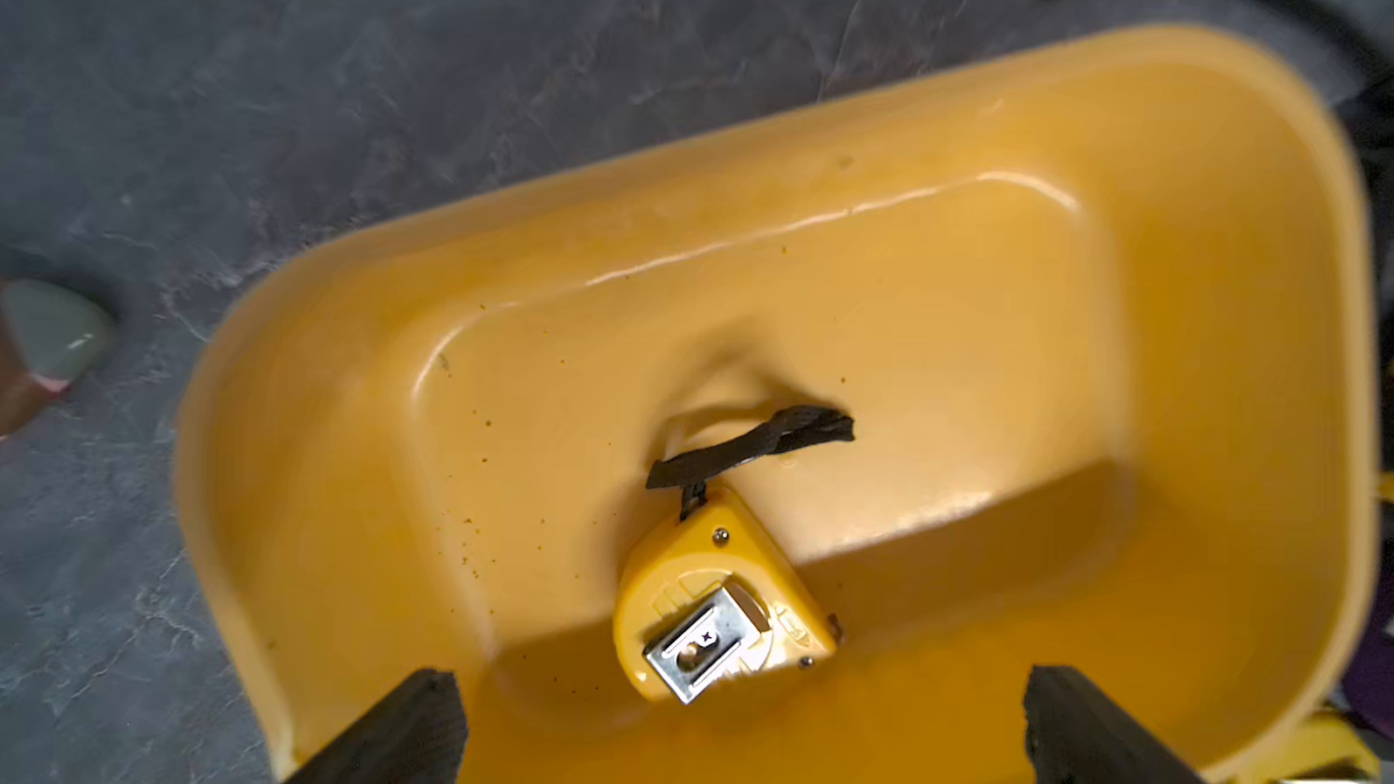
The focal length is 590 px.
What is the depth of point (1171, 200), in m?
0.159
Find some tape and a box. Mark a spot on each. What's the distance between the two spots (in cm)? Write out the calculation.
Tape: pixel (717, 611), depth ≈ 16.2 cm
Box: pixel (1202, 320), depth ≈ 16.4 cm
Difference in the image plane ≈ 15.5 cm
Depth difference = 16.4 - 16.2 = 0.2 cm
Straight-line distance = sqrt(difference in the image plane^2 + depth difference^2) = sqrt(15.5^2 + 0.2^2) = 15.5 cm
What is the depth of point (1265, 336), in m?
0.150
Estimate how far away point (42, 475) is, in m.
0.168
